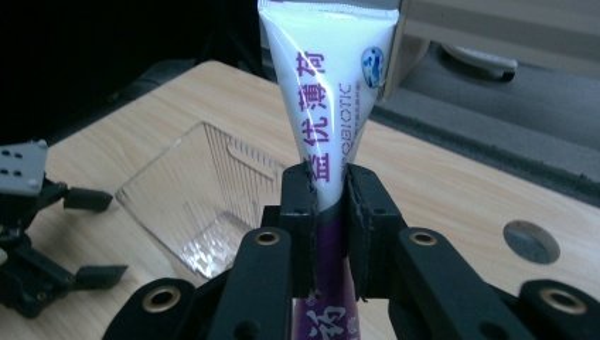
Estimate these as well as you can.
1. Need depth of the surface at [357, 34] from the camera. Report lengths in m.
0.083
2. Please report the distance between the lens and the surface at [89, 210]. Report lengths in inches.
13.5
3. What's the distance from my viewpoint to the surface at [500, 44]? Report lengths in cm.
107.4
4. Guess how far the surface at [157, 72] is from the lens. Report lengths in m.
1.639
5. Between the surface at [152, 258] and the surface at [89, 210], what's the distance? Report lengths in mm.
106
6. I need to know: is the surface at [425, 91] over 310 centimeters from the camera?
no
